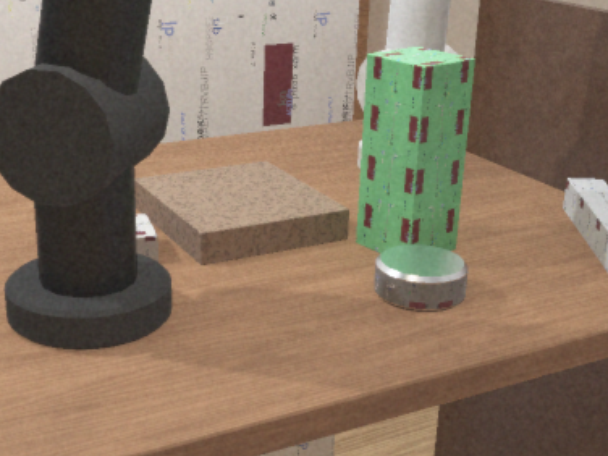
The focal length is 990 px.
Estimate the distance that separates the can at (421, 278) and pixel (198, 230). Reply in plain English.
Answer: Roughly 9.1 inches in a straight line.
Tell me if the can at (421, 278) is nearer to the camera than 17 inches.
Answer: No
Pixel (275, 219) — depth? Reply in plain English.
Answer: That's 39.6 inches.
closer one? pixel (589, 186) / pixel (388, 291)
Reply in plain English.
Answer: The closer one is pixel (388, 291).
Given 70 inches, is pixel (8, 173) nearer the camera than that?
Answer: Yes
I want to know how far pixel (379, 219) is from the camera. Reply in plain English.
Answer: Somewhere near 39.9 inches.
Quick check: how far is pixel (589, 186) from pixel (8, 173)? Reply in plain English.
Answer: They're about 26.1 inches apart.
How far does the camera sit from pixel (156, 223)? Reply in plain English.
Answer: About 42.1 inches from the camera.
